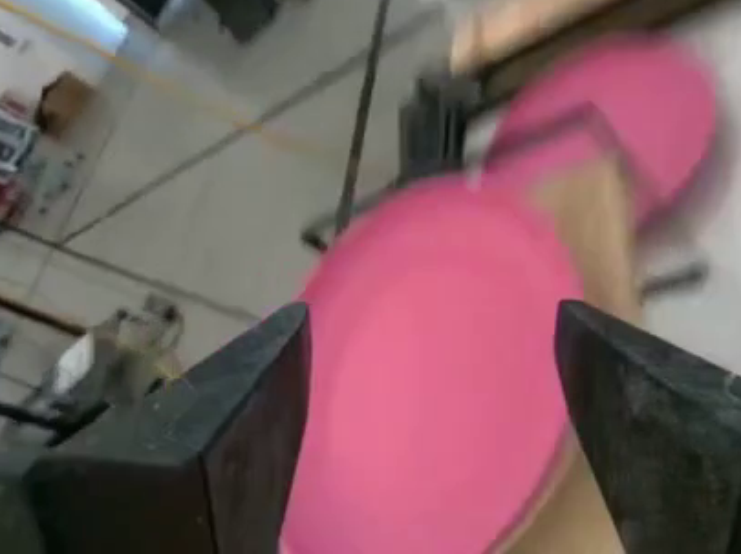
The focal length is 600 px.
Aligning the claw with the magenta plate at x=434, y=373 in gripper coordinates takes 0.014 metres to the right and 0.111 metres down.
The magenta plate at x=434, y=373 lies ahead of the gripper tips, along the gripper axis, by 0.155 metres.
